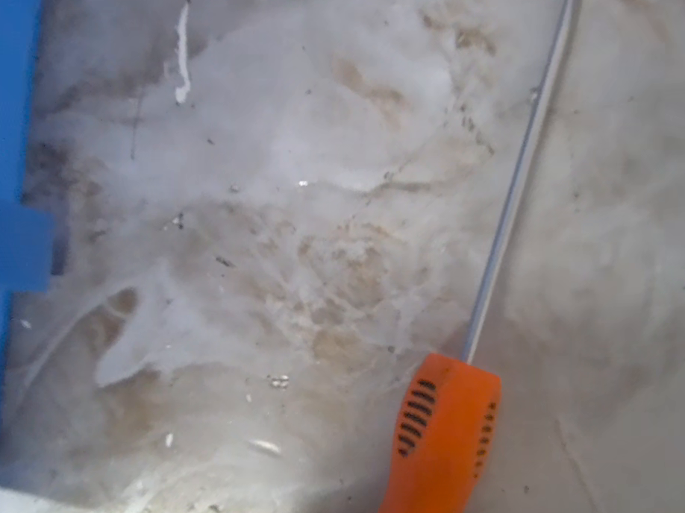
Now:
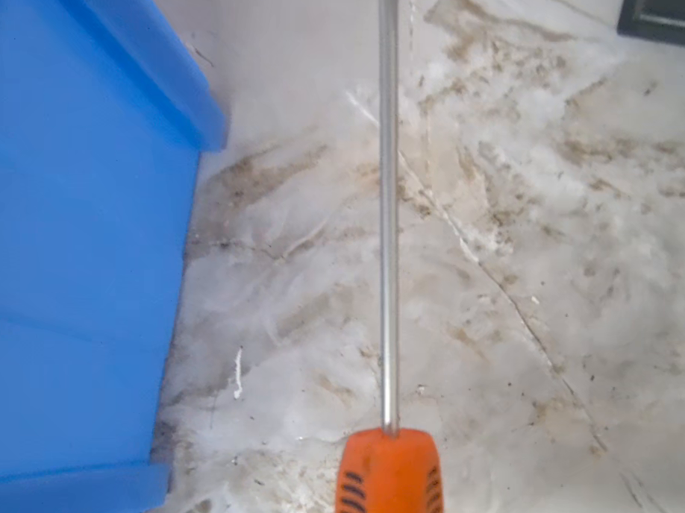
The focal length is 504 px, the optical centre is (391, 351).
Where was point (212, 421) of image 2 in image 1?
[135, 146]
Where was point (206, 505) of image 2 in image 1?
[129, 298]
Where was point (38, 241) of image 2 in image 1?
out of view
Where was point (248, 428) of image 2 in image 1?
[203, 161]
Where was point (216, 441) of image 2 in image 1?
[144, 184]
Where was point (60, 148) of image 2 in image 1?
out of view
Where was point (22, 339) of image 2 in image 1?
out of view
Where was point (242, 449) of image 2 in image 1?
[193, 199]
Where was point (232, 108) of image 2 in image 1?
out of view
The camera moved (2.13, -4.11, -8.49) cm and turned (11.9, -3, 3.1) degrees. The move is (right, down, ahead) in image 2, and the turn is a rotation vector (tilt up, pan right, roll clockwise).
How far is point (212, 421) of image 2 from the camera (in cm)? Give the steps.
In image 1: (135, 146)
Lens distortion: small, but non-square pixels can throw off triangulation
Estimated depth ≈ 20.1 cm
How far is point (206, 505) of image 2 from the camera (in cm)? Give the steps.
In image 1: (129, 298)
Lens distortion: small, but non-square pixels can throw off triangulation
Estimated depth ≈ 19.7 cm
